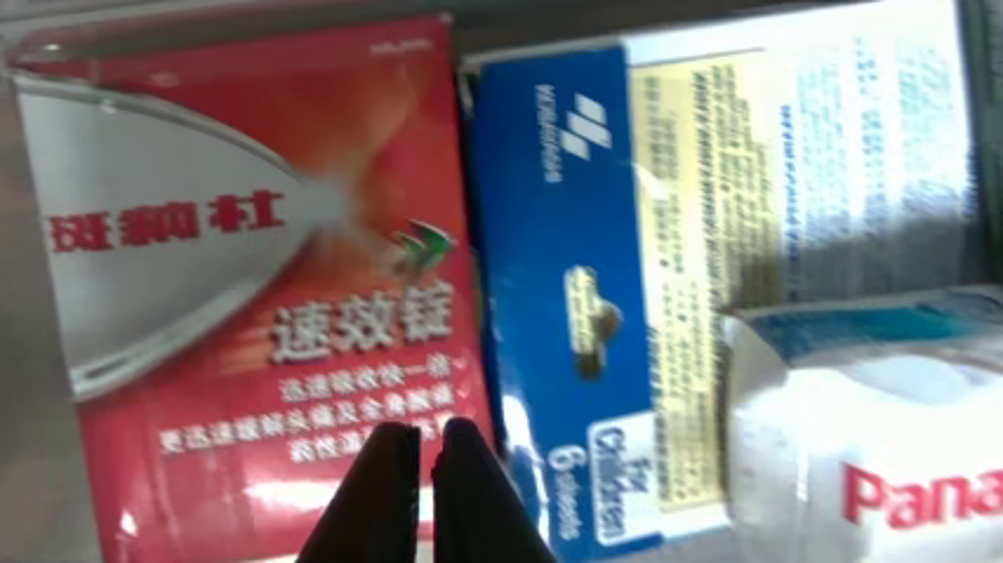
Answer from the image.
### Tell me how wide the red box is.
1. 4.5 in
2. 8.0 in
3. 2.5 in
3

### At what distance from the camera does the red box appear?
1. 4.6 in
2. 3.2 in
1

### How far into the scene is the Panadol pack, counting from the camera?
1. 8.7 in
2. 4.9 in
2

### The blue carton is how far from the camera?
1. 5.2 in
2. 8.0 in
1

